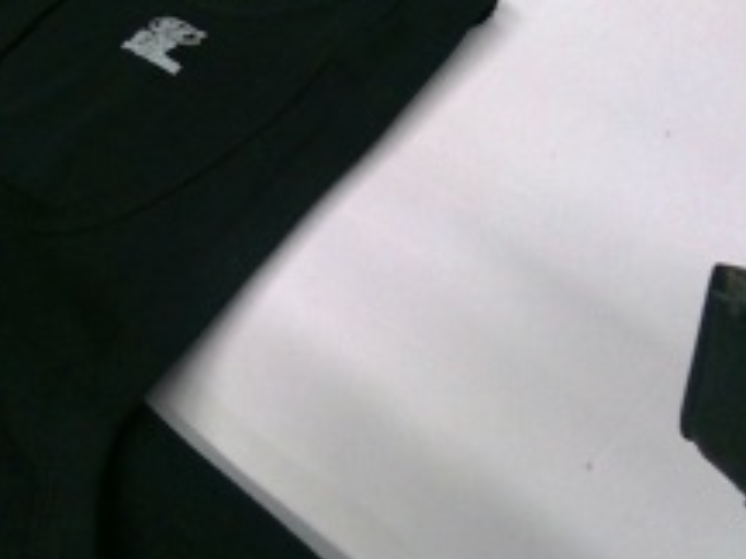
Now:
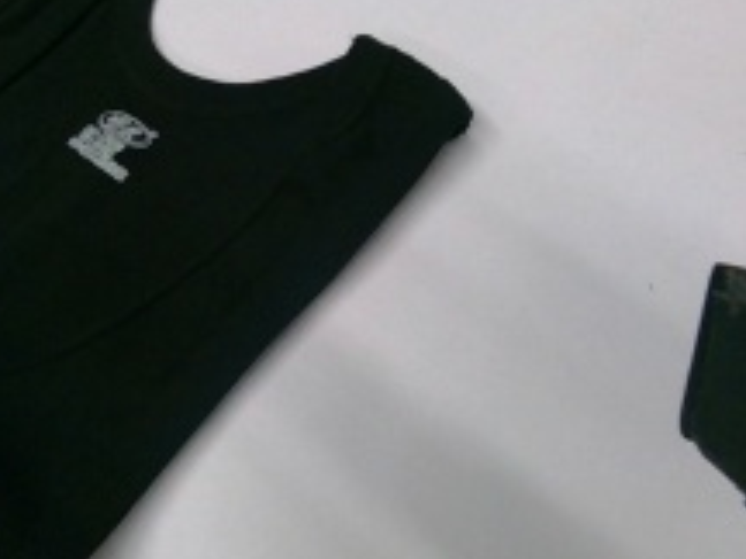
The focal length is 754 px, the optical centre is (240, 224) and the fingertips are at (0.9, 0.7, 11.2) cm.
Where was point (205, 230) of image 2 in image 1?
[256, 107]
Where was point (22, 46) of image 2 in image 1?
out of view
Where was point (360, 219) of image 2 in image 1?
[399, 88]
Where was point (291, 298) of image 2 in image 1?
[338, 157]
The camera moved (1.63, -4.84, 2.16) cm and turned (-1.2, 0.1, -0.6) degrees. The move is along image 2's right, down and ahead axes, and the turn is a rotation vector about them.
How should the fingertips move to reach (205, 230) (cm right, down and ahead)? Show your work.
Same point in image 1: (256, 107)
Lens distortion: small
Corrected for the turn = (256, 107) rotated by (1.2, -0.1, 0.6) degrees = (256, 91)
Disparity in y = 91 - 230 = -139 px
Pixels from centre = 91 - 224 = -133 px
Depth = (focal length * move down - pixels from centre * move ahead) / disparity = (754 * (-4.84) - (-133) * 2.16) / (-139) = (-3649.36 - (-287.28)) / (-139) = -3362.08 / (-139) = 24.2 cm
Right of the camera = (x - centre x) * depth / focal length = (205 - 240) * 24.2 / 754 = -1.1 cm
Down from the camera = (y - centre y) * depth / focal length = (230 - 224) * 24.2 / 754 = 0.2 cm
Offset = (right, down, depth) - fingertips = (-1.1, 0.2, 24.2) - (0.9, 0.7, 11.2) = (-2.0, -0.5, 13.0) cm
Between the fingers? no
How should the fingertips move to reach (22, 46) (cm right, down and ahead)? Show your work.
Same point in image 1: out of view, so can't triangulate
Depth ~ 30.3 cm
Right of the camera = (x - centre x) * depth / focal length = (22 - 240) * 30.3 / 754 = -8.8 cm
Down from the camera = (y - centre y) * depth / focal length = (46 - 224) * 30.3 / 754 = -7.2 cm
Offset = (right, down, depth) - fingertips = (-8.8, -7.2, 30.3) - (0.9, 0.7, 11.2) = (-9.7, -7.9, 19.1) cm
Between the fingers? no
